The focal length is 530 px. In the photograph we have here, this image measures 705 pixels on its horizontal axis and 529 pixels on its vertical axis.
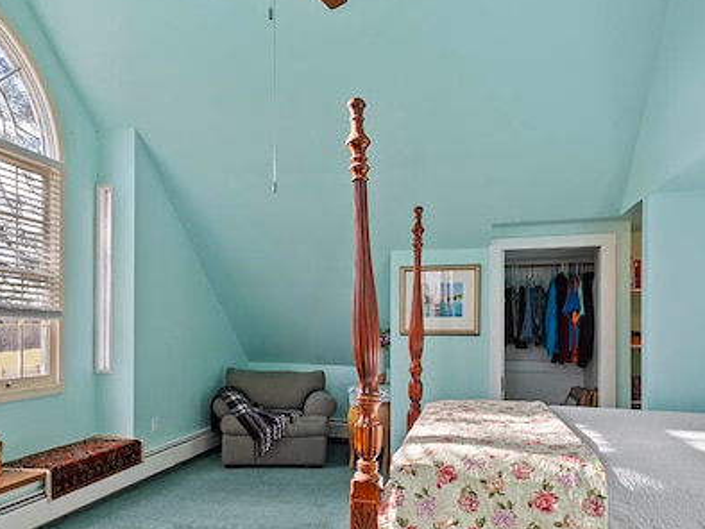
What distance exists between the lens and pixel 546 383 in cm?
519

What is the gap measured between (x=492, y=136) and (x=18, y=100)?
2.99 m

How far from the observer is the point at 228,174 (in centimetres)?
405

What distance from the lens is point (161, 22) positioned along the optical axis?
3.33m

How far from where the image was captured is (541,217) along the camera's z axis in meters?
4.10

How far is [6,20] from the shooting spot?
322 cm

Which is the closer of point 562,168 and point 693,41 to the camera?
point 693,41

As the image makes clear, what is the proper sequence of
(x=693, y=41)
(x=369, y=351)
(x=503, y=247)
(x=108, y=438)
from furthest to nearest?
(x=503, y=247) → (x=108, y=438) → (x=693, y=41) → (x=369, y=351)

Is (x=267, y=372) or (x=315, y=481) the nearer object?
(x=315, y=481)

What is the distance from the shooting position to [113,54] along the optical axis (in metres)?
3.51

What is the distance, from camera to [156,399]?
3.96 meters

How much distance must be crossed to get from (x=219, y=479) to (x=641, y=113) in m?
3.83

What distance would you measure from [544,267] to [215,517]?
360cm

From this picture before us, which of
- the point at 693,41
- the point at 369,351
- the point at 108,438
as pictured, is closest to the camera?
the point at 369,351

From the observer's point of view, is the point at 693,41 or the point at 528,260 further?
the point at 528,260

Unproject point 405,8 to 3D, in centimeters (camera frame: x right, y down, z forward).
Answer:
(29, -141, 311)

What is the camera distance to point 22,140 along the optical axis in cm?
334

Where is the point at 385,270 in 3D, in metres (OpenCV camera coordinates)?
(0.29, 0.07, 4.61)

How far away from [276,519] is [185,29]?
3.00 meters

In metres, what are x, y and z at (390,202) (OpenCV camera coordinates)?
(0.29, -0.45, 4.12)

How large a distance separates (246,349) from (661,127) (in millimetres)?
3994

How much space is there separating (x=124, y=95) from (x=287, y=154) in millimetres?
1140

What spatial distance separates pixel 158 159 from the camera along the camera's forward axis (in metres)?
4.06
